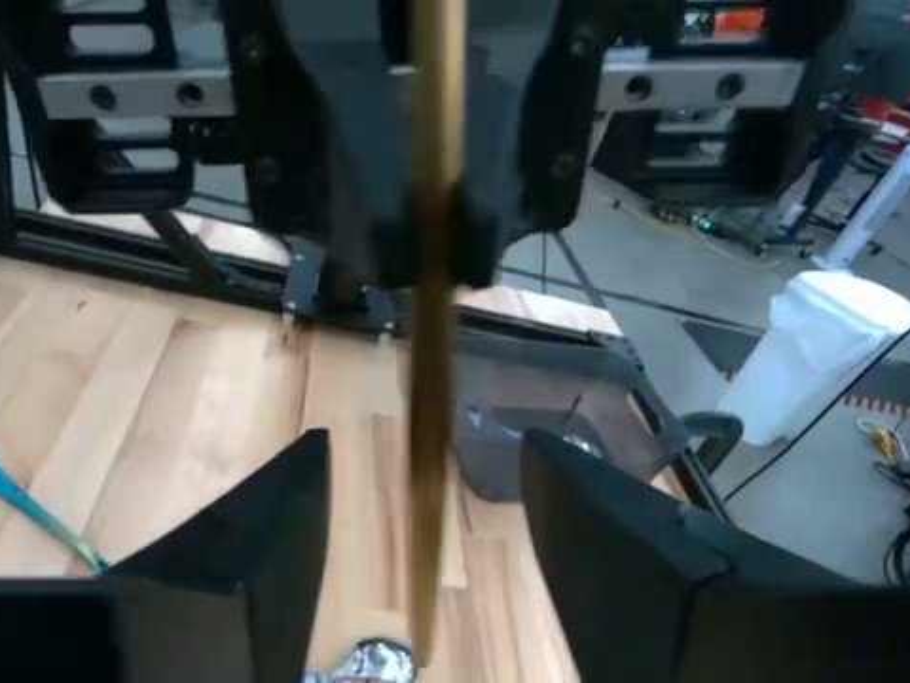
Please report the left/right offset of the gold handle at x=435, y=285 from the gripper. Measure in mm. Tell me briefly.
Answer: About 3 mm to the left, I think.
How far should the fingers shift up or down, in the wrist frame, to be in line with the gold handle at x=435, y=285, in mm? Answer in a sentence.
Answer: It's 35 mm up.
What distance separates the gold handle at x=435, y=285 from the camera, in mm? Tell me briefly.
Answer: 80 mm, roughly.
